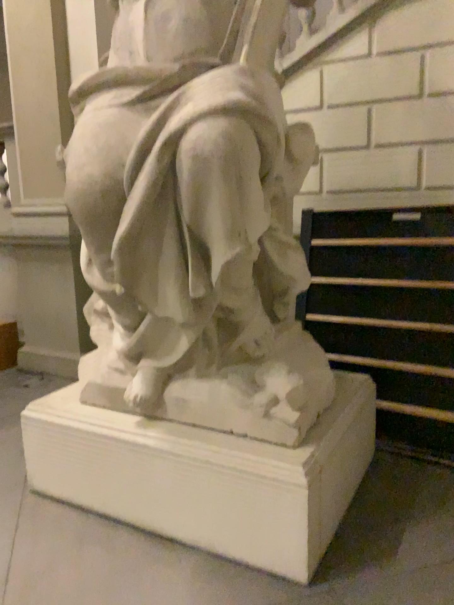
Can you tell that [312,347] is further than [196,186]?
Yes

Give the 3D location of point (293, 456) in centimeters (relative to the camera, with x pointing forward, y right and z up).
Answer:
(200, 27, -64)

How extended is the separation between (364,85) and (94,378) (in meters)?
2.65

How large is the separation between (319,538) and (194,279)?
122 centimetres

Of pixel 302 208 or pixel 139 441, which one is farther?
pixel 302 208

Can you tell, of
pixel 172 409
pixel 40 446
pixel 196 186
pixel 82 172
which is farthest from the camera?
pixel 40 446

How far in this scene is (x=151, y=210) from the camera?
5.94 ft

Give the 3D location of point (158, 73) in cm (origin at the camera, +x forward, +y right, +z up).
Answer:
(217, -29, 96)

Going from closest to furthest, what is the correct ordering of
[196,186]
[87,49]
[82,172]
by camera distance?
[196,186] → [82,172] → [87,49]

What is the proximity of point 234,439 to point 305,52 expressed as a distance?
9.18 ft

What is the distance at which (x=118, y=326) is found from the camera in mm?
2346

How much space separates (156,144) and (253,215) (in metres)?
0.43

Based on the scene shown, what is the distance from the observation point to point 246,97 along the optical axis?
1.93m

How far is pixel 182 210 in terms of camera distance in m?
1.80

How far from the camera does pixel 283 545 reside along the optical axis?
79.2 inches

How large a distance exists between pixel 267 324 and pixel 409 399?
1.29 metres

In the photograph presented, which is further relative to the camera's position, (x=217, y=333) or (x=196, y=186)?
(x=217, y=333)

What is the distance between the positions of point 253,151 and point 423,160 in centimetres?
196

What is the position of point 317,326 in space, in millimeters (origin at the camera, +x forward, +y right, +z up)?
(3324, 600, -200)

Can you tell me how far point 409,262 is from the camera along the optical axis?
3.10 meters

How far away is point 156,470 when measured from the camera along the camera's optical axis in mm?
2283

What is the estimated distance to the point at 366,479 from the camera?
2.76 meters

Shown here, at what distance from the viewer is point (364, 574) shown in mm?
2025
